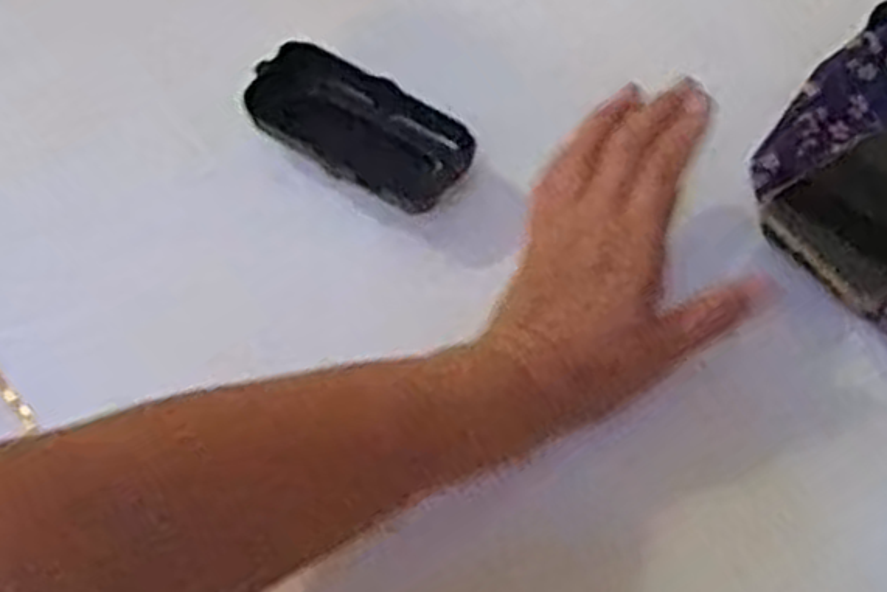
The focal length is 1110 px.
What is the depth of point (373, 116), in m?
0.523
